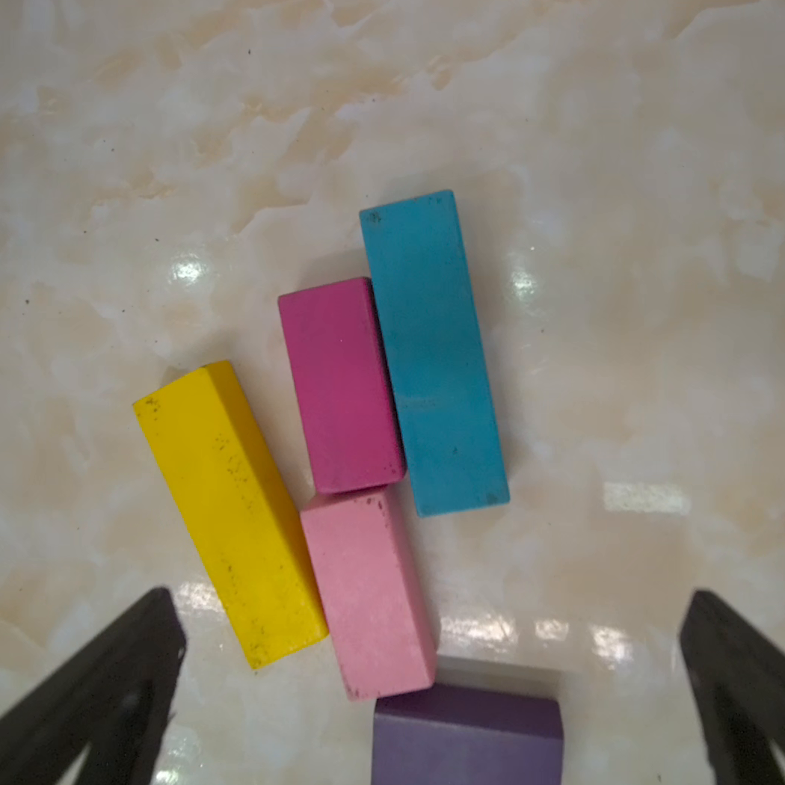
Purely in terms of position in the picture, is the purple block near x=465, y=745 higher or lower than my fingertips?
Lower.
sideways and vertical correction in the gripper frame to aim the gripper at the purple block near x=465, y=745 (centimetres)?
0.8 cm right and 8.7 cm down.
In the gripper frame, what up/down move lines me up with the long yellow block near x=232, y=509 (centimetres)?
2.8 cm down.
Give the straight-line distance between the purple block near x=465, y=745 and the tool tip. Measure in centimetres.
9.2 cm.
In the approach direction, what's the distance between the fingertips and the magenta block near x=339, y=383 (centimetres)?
7.2 cm.
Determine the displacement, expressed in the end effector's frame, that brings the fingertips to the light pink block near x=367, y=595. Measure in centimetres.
2.4 cm left, 4.9 cm down and 4.6 cm forward.
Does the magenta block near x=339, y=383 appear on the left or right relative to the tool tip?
Left.
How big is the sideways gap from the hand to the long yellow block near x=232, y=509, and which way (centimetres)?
6.7 cm left.
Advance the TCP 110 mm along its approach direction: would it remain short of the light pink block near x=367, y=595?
No.
